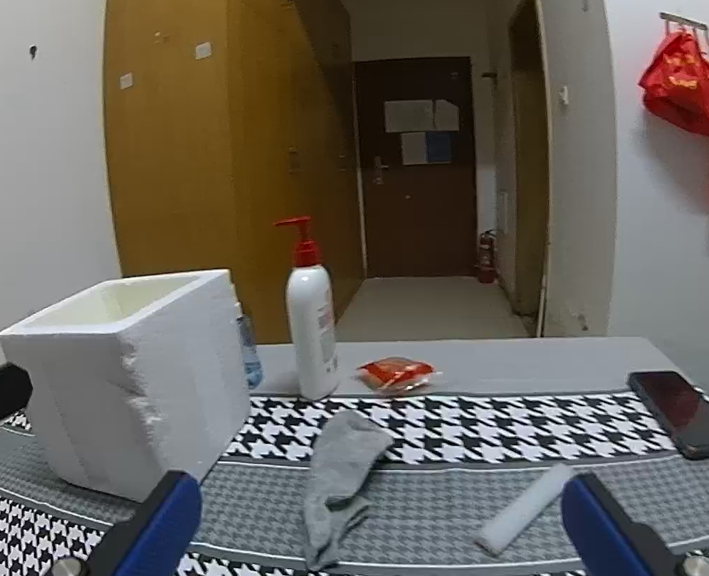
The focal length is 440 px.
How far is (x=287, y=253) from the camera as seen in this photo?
6.701 feet

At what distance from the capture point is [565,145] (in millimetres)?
1644

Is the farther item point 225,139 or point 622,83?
point 225,139

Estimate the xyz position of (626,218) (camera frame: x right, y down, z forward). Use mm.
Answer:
(844, -247, 1171)

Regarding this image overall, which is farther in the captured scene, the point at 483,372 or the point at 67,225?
the point at 67,225

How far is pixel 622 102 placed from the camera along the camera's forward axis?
1.080 m

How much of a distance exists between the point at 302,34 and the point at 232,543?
2545 millimetres

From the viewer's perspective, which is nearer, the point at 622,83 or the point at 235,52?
the point at 622,83

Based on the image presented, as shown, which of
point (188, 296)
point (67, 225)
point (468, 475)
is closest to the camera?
point (468, 475)

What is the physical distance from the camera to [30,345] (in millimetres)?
289

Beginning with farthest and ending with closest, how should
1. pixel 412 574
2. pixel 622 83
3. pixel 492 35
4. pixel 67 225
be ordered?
1. pixel 492 35
2. pixel 67 225
3. pixel 622 83
4. pixel 412 574

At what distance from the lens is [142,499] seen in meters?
0.309

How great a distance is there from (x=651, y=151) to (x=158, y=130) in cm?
170.6

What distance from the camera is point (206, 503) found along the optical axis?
1.040 feet

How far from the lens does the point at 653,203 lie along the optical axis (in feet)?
3.726

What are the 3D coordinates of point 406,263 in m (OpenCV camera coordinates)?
(0.473, -0.230, 4.017)

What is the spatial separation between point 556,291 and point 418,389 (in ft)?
5.552

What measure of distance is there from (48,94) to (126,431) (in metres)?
1.525

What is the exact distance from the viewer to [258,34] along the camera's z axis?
1.602 m

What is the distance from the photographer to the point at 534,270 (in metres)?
2.736

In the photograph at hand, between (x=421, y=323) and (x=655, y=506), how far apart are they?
2.618m

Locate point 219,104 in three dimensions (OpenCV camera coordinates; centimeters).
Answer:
(-48.1, -66.7, 141.2)

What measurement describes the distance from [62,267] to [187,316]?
4.378ft
